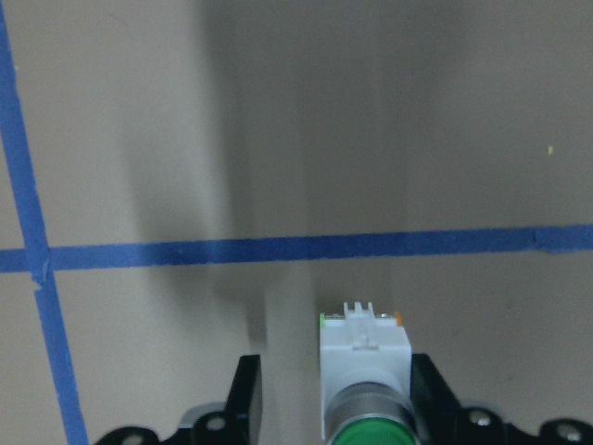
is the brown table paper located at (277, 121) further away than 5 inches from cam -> Yes.
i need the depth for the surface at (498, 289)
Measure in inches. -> 6.7 inches.
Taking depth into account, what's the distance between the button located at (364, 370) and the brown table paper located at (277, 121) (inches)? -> 3.7 inches.
